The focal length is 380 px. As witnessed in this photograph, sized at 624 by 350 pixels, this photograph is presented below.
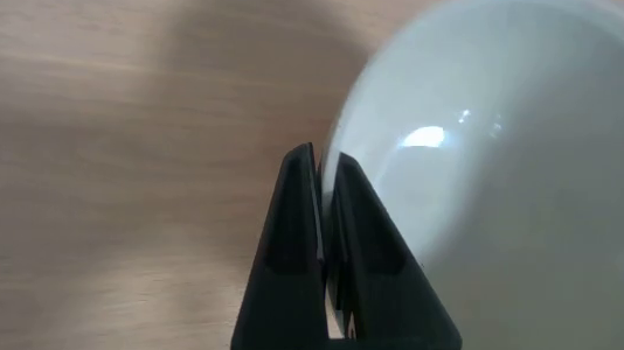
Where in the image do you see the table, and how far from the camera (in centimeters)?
[95,139], 14.5 centimeters

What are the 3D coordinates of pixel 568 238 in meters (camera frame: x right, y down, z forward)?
(0.121, 0.030, 0.183)

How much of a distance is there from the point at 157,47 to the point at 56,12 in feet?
0.14

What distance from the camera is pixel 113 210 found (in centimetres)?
14.0

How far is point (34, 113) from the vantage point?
138 mm

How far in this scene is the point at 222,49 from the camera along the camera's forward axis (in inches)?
7.25

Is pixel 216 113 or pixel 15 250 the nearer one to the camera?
pixel 15 250

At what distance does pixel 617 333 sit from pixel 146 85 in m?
0.23

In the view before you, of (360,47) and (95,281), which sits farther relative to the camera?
(360,47)

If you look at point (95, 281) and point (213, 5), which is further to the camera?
point (213, 5)

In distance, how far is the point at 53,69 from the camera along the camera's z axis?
0.15 m

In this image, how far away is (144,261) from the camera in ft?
0.46

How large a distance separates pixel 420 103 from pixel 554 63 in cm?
5.6

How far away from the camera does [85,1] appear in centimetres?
16.1

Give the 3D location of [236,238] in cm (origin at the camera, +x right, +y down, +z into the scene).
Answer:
(-3.2, 2.7, 15.8)

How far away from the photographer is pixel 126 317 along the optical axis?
13.1cm

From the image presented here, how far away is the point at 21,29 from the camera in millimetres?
145

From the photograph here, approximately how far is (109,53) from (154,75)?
2.0 centimetres
